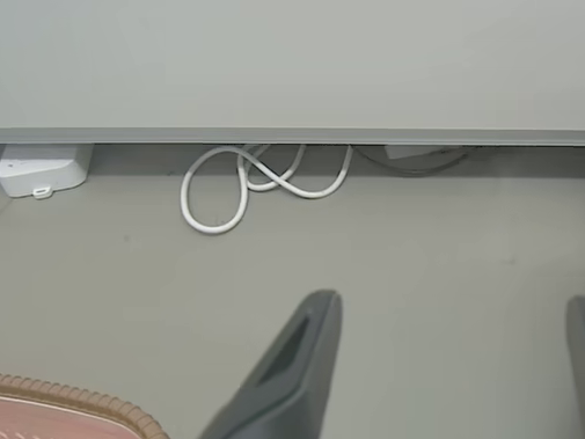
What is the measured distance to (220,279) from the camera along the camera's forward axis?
0.63 m

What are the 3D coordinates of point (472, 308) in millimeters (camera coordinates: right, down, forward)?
(170, 85, 524)

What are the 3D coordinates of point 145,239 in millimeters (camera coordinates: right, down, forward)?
(-156, 24, 700)

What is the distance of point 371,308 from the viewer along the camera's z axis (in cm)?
55.3

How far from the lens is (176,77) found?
26.14 inches

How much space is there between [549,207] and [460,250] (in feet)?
0.41

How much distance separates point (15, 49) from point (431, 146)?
0.45 metres

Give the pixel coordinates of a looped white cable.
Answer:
[242, 188]

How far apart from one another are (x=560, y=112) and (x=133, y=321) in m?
0.48

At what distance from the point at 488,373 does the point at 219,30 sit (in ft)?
1.38

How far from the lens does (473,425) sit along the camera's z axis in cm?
43.4

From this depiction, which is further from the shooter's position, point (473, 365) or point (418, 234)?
point (418, 234)

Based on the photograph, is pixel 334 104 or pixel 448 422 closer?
pixel 448 422

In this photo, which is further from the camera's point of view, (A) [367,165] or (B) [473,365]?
(A) [367,165]

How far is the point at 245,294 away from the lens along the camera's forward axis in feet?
1.98

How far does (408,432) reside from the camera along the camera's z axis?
44.5 centimetres

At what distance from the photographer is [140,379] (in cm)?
55.2

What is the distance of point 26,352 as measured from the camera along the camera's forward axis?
0.61 meters
